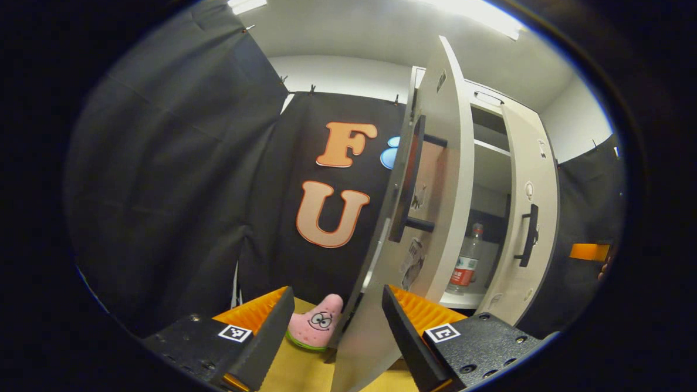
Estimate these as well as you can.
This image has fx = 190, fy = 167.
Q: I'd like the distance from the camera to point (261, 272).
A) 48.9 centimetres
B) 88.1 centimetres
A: B
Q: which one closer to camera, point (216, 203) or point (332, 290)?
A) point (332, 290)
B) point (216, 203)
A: B
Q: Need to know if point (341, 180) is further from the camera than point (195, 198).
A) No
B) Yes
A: B
